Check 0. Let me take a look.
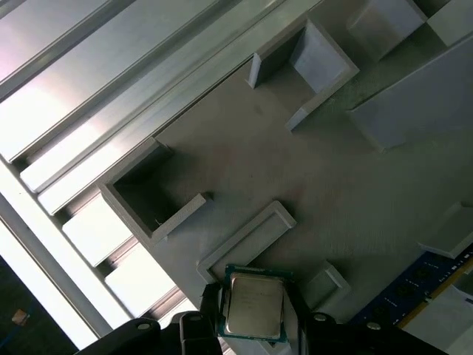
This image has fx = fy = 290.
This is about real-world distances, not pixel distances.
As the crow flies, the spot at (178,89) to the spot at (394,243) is 6.2 inches.
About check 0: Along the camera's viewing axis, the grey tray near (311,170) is 6.7 inches out.
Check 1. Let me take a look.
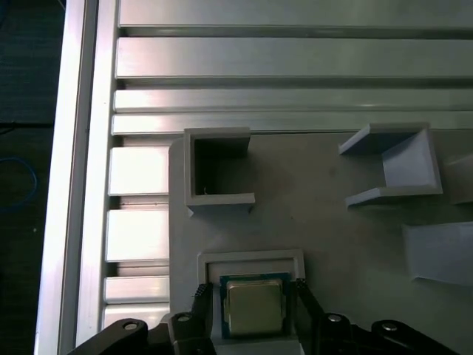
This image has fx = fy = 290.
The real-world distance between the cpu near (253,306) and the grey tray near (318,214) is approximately 2.6 inches.
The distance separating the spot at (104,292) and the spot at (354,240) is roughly 5.9 inches.
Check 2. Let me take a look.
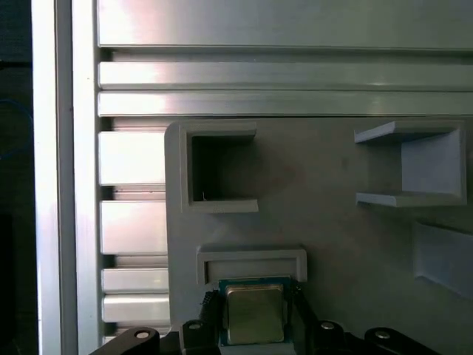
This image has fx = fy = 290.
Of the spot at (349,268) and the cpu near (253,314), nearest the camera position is the cpu near (253,314).
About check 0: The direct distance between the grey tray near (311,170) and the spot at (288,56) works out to 2.5 inches.
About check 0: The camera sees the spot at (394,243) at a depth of 6.7 inches.
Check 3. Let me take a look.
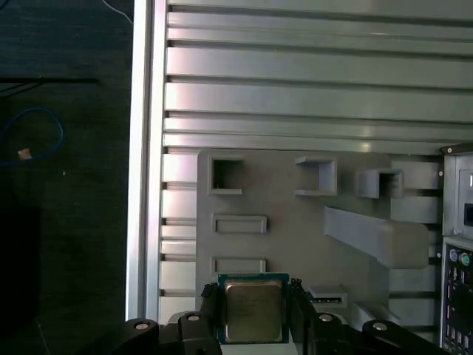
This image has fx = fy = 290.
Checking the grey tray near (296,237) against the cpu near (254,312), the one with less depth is the cpu.
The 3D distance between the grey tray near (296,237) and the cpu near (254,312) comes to 7.4 inches.
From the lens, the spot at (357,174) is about 12.8 inches away.
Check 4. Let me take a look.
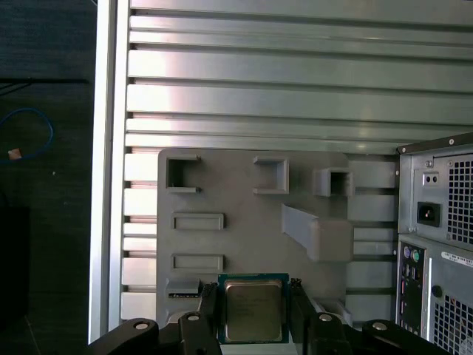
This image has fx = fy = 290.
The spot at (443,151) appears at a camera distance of 11.1 inches.
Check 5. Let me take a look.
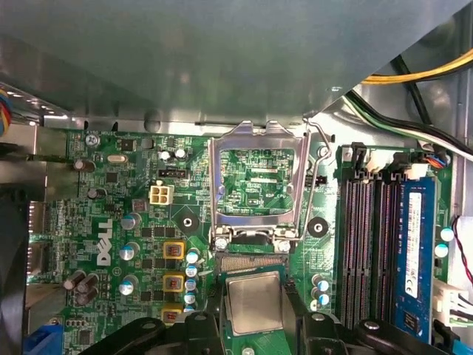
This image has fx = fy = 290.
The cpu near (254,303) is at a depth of 6.3 inches.
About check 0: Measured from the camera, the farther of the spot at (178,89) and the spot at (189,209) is the spot at (178,89).
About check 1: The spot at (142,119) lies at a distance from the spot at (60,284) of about 4.3 inches.
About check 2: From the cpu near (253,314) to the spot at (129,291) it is 3.0 inches.
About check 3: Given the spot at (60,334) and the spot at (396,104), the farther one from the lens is the spot at (60,334).
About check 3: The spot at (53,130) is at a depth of 45.4 inches.
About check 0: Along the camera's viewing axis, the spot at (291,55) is 6.4 inches out.
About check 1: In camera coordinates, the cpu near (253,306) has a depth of 6.0 inches.
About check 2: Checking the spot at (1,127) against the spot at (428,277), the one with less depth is the spot at (428,277).
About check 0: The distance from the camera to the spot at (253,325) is 6.0 inches.
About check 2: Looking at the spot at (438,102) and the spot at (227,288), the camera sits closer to the spot at (227,288).
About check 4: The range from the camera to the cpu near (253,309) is 5.7 inches.
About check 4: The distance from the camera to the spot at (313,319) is 4.2 inches.
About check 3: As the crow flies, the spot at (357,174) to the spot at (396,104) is 3.8 inches.
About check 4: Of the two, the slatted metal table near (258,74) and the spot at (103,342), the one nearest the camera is the spot at (103,342).
